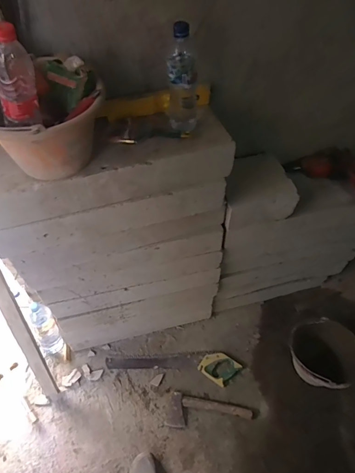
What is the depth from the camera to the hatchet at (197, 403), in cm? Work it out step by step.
Opposite edges: (170, 399), (253, 418)
True span across the line of sight ~ 31.2 cm
Apparent span = sqrt((253 - 170)**2 + (418 - 399)**2) = 85 px
Focal length ~ 340 px
Distance from the camera = focal length * true span / apparent span = 340 * 31.2 / 85 = 124.8 cm
